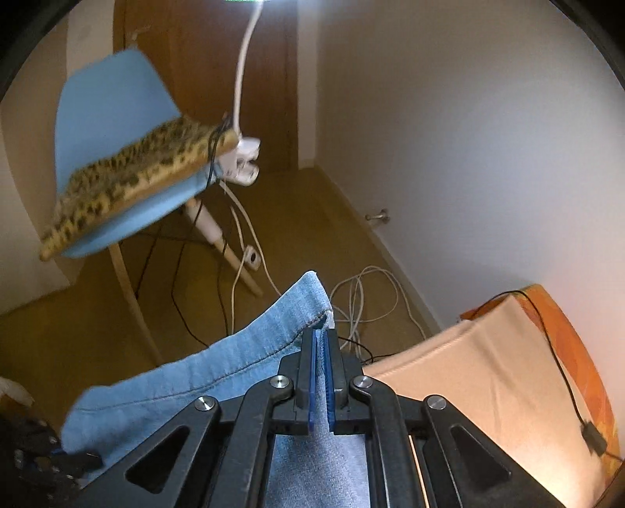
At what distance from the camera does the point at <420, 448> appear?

5.6 cm

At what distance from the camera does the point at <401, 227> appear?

64.7 cm

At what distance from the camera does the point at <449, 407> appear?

6.0 cm

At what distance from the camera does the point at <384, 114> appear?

55.6 cm

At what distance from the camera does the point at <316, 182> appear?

111.1 cm

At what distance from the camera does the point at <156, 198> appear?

28.3 cm

